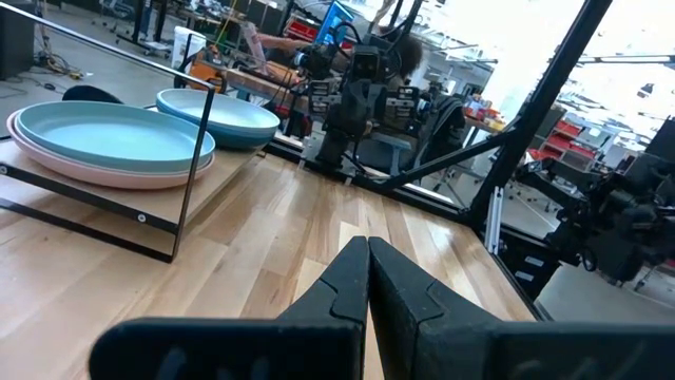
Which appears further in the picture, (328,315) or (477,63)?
(477,63)

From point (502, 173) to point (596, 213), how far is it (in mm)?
248

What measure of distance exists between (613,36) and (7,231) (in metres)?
5.763

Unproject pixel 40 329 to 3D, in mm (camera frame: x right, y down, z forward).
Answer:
(-213, 98, 240)

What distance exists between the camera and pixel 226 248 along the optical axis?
401 millimetres

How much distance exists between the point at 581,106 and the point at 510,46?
1.255 meters

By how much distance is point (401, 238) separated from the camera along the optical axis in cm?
60.7

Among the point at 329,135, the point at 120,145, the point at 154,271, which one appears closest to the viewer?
the point at 154,271

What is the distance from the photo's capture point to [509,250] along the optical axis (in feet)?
2.677

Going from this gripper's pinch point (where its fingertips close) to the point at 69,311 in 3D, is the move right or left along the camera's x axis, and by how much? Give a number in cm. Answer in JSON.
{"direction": "left", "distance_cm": 21.8}

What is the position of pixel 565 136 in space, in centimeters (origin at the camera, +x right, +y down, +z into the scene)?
(312.3, -77.2, 467.2)

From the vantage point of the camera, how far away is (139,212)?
0.327m

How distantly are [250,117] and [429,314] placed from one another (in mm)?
611

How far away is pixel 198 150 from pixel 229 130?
21.2 cm

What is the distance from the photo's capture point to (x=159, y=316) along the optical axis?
285 millimetres

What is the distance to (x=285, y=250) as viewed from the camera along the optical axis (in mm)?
440

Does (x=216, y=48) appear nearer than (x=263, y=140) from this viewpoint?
No

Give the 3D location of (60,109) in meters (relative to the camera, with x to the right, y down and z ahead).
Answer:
(-0.315, -0.094, 0.381)

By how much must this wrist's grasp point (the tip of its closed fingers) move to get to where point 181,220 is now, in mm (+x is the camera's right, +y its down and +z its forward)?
(-165, 8, 224)

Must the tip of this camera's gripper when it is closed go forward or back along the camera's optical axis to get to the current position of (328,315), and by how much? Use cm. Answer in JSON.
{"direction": "back", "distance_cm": 5.0}

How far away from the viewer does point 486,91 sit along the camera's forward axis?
467.0 cm

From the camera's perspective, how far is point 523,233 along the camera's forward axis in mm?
847

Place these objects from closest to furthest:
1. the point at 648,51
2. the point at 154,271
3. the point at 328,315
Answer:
the point at 328,315 → the point at 154,271 → the point at 648,51

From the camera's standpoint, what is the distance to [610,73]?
170.60 inches

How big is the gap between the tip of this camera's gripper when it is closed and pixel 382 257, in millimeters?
22

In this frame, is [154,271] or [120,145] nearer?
[154,271]

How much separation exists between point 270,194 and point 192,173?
0.253 m
